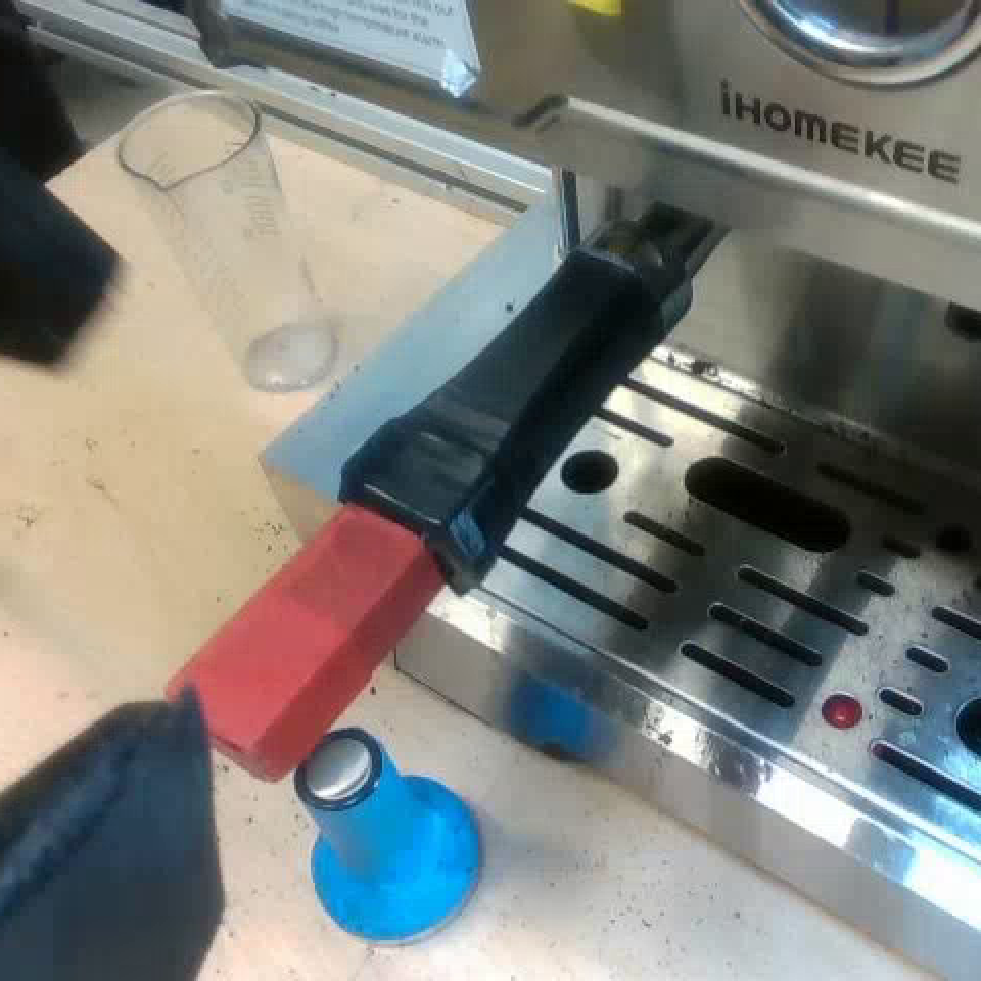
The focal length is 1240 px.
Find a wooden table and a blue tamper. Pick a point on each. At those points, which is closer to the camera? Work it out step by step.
Wooden table: at (84, 532), depth ≈ 49.0 cm
Blue tamper: at (393, 838), depth ≈ 35.1 cm
Comparison: 35.1 < 49.0
Answer: blue tamper
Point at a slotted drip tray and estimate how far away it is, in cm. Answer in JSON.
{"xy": [781, 595], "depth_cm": 37.2}
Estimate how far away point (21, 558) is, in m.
0.485
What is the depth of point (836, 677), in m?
0.349
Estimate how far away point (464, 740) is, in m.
0.411
